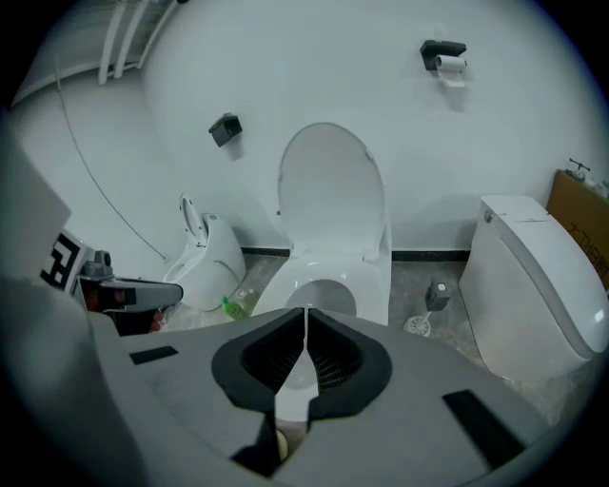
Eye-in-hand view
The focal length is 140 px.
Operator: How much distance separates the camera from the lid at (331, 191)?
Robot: From the lens, the lid at (331, 191) is about 16.8 in away.
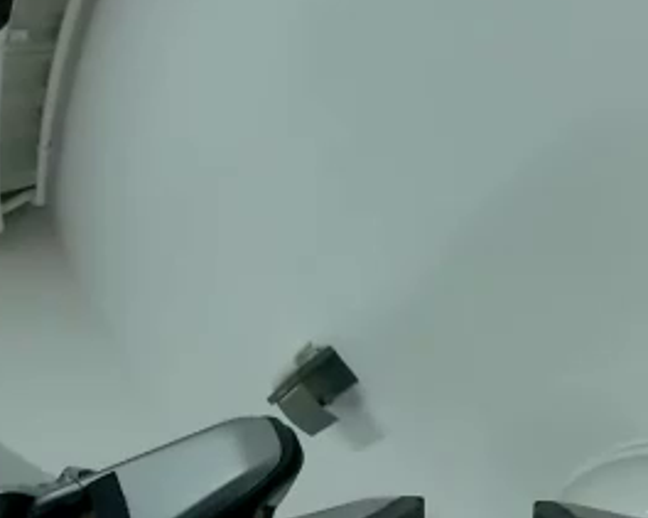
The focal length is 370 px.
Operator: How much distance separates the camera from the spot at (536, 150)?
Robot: From the lens, the spot at (536, 150) is about 18.0 in away.
